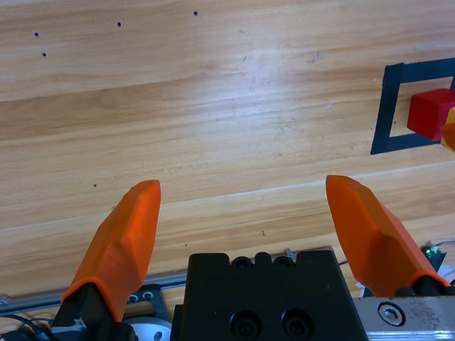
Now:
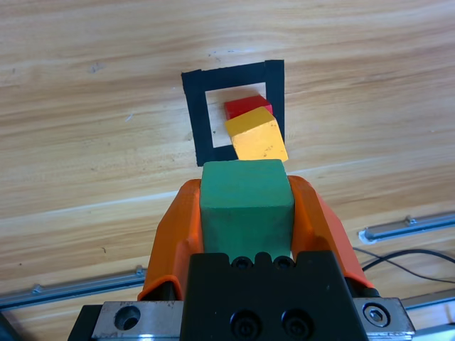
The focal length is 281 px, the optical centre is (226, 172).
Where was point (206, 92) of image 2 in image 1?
[401, 84]
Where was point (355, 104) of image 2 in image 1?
out of view
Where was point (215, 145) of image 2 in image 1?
[391, 135]
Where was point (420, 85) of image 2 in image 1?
out of view
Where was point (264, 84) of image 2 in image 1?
[451, 78]
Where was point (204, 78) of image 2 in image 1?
[403, 71]
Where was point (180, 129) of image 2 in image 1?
[367, 119]
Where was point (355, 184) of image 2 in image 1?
out of view
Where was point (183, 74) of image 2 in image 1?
[386, 67]
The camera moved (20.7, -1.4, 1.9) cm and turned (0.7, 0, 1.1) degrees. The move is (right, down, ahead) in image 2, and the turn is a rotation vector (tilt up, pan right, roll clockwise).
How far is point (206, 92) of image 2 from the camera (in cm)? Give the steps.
Match in image 1: (401, 84)
Lens distortion: small
Without the rotation = (401, 84) rotated by (-0.7, 0, -1.1) degrees = (399, 84)
Shift in x = 399 - 206 = 193 px
Pixels from centre = 399 - 226 = 173 px
Depth = (focal length * move right - pixels from centre * move ahead) / shift = (281 * 20.7 - 173 * 1.9) / 193 = (5816.7 - 328.7) / 193 = 5488 / 193 = 28.4 cm
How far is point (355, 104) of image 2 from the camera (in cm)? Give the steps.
Match in image 1: out of view, so can't triangulate
Depth by eye ~ 31.0 cm
